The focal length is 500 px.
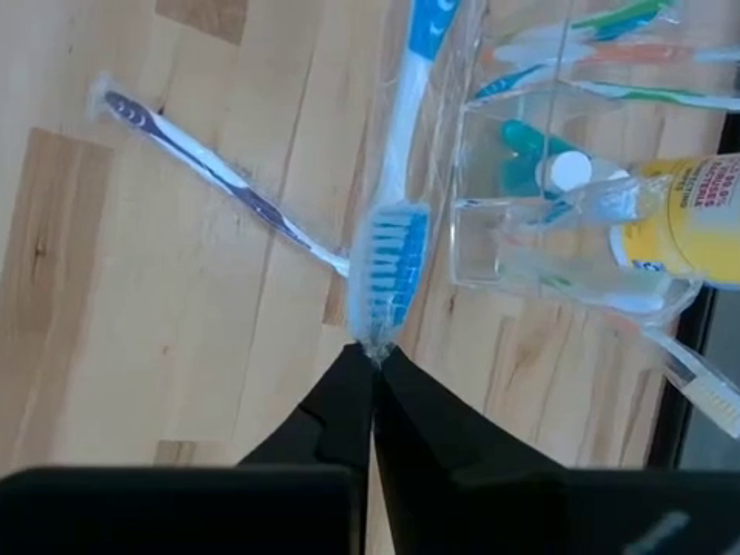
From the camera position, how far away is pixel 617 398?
49.8 centimetres

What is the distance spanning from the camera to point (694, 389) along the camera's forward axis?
262mm

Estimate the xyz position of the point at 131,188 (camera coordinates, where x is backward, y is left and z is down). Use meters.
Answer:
(-0.251, 0.125, -0.046)

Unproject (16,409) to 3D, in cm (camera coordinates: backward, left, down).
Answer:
(-23.3, 17.7, 6.6)

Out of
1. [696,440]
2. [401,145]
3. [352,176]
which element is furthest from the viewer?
[696,440]

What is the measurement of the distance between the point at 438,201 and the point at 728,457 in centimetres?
48.9

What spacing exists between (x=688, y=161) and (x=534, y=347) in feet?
0.636

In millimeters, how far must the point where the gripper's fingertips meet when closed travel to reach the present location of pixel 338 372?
21

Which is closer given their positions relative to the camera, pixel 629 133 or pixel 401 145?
pixel 401 145

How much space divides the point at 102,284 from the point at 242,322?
80 mm

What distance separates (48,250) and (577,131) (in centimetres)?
39.5

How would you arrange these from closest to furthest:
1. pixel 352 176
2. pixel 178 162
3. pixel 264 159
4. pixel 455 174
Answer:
pixel 178 162, pixel 264 159, pixel 352 176, pixel 455 174

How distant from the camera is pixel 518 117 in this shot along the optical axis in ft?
1.204

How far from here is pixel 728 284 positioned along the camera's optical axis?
406mm

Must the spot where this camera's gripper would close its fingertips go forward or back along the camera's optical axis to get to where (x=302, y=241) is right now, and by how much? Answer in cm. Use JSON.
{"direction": "forward", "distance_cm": 19.5}

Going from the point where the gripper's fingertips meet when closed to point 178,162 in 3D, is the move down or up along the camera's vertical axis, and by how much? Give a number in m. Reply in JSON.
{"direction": "up", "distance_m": 0.081}

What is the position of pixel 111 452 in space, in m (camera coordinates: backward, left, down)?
(-0.259, 0.141, 0.096)

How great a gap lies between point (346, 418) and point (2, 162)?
0.780ft

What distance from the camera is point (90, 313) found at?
0.247m

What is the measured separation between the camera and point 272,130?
0.946 feet

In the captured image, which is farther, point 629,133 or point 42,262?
point 629,133

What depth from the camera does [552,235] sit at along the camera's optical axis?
425 mm

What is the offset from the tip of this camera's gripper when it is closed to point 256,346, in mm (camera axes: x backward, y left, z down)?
(-188, 69, 23)

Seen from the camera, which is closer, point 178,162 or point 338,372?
point 338,372

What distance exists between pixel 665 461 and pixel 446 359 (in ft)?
1.021

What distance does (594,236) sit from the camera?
0.452 metres

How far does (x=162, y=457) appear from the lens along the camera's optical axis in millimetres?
274
